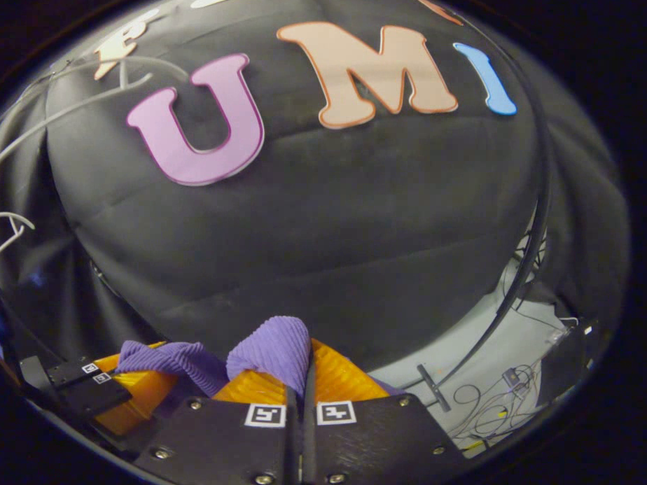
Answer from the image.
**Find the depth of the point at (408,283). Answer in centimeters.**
Around 59.0 cm.

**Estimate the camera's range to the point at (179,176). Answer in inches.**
Around 14.7 in.

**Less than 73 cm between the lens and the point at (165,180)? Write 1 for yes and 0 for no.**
1

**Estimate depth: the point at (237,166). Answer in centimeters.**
Around 39.0 cm.

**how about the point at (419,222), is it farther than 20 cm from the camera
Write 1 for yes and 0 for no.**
1

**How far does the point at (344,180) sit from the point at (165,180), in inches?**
Around 15.0 in.

